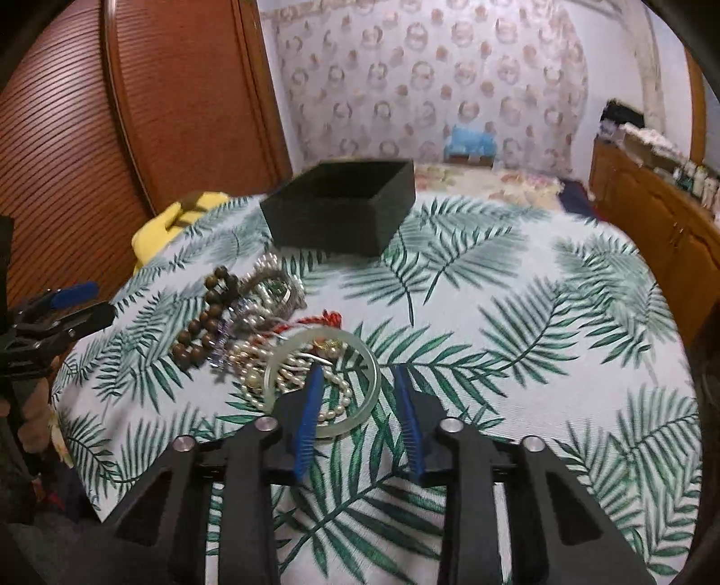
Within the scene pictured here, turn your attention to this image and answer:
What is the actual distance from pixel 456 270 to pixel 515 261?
0.194 ft

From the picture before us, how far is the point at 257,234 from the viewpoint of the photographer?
0.33 metres

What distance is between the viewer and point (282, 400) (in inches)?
3.59

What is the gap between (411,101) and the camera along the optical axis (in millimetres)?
1585

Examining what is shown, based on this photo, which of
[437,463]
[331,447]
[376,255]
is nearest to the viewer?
[437,463]

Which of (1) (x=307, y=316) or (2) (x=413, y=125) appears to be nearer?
(1) (x=307, y=316)

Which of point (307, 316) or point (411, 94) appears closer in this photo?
point (307, 316)

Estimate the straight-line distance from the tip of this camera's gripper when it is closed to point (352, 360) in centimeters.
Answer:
4.7

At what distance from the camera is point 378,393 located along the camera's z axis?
0.15 meters

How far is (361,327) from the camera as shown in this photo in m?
0.19

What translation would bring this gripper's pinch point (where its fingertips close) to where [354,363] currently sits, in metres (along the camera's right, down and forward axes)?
(-0.004, 0.002, 0.045)

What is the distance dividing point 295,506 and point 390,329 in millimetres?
128

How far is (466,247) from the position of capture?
0.796 feet

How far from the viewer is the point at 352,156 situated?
2.04 meters

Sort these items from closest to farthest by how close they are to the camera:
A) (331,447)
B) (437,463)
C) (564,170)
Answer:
(437,463), (331,447), (564,170)

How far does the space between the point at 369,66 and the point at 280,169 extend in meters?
1.11

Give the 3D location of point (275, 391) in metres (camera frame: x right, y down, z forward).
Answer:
(-0.051, 0.054, 0.159)

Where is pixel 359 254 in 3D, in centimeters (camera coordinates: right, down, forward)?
(0.1, -4.5, 25.6)

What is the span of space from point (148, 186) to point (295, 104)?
1.70 metres

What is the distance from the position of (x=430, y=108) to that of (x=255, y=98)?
4.059ft

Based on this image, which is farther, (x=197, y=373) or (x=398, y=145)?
(x=398, y=145)

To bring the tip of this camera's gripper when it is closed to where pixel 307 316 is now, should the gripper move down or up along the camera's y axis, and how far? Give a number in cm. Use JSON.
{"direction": "up", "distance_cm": 2.7}

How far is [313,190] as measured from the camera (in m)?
0.33

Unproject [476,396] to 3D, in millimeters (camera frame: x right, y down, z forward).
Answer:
(68, 53, 143)

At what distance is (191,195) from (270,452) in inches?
32.67

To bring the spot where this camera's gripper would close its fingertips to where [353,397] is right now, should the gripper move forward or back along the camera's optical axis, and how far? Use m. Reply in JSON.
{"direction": "forward", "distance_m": 0.028}

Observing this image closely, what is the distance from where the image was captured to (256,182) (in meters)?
1.21
